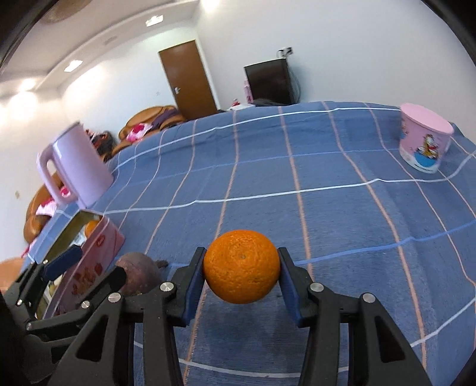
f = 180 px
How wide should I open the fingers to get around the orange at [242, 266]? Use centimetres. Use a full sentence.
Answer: The true width of the orange at [242, 266] is 4.3 centimeters.
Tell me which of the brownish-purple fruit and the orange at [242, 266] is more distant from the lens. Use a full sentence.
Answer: Ranking the brownish-purple fruit and the orange at [242, 266] by depth, the farther comes out as the brownish-purple fruit.
